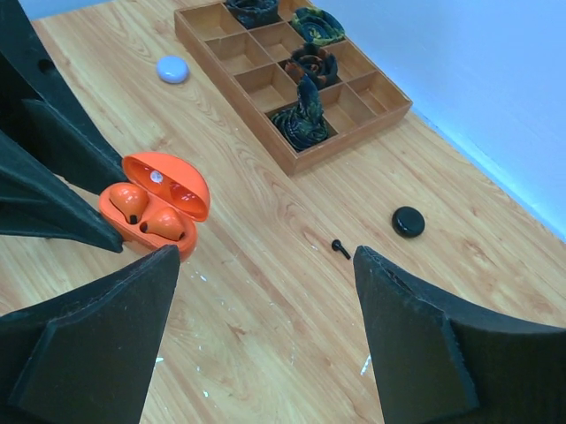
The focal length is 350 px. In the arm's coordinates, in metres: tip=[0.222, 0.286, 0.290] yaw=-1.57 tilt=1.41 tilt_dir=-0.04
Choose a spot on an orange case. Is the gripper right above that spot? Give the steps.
Orange case: at (178, 185)
Where the gripper would land: (221, 351)
Error right in the picture: about -0.041 m
Error up in the picture: about 0.031 m
Picture right, in the arm's axes = (cos(yaw), sin(yaw)) = (cos(-1.57), sin(-1.57)) = (0.001, -1.000)
Picture up, in the arm's axes = (-sin(yaw), cos(yaw)) = (1.000, 0.001)
Move = error right * picture right + error up * picture up = -0.041 * (0.001, -1.000) + 0.031 * (1.000, 0.001) = (0.031, 0.041) m
New position = tip + move = (0.222, 0.286) + (0.031, 0.041) = (0.253, 0.327) m
Distance to move = sqrt(0.031^2 + 0.041^2) = 0.051 m
Lined up (within 0.02 m)? 0.051 >= 0.02, so no
